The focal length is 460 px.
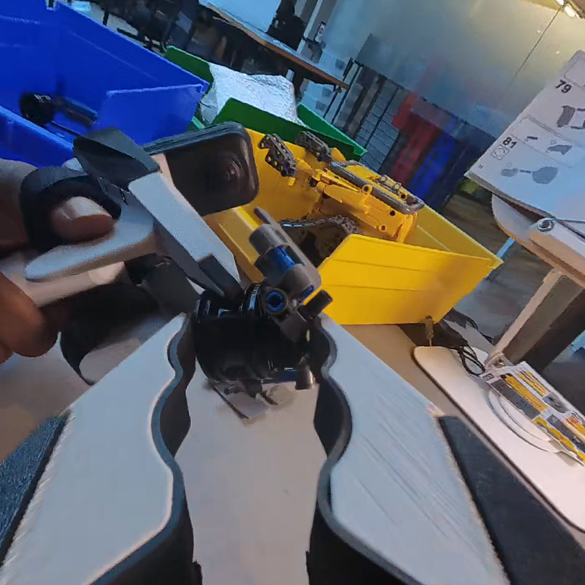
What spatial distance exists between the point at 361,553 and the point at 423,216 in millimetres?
604

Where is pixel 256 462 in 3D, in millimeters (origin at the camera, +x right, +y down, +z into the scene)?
(-22, 105, 263)

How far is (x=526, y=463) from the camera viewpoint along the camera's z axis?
0.407 metres

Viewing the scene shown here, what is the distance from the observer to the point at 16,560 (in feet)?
0.189

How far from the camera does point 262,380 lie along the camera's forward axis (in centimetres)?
14.0

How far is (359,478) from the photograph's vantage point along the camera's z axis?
76 mm

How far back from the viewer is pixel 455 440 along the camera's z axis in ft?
0.285

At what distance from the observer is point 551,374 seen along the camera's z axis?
2.887 m

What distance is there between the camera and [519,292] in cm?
441.5

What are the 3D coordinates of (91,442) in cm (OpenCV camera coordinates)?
(-3.8, 2.9, 8.0)

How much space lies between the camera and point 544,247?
0.435m

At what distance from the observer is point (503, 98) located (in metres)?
4.476

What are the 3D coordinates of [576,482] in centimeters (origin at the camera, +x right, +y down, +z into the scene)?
(25.9, 18.0, 42.0)
